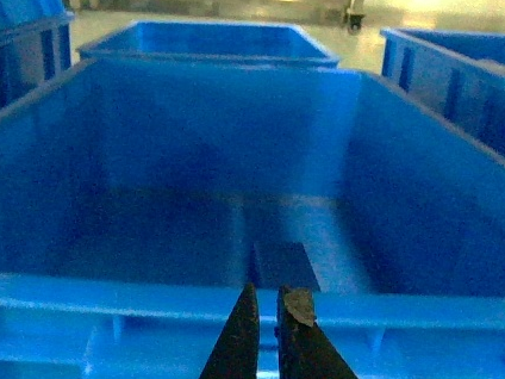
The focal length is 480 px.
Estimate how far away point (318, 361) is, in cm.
7.8
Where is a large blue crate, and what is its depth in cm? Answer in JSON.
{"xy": [238, 43], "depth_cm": 94.0}
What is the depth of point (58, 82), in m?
0.40
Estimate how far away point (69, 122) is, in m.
0.43
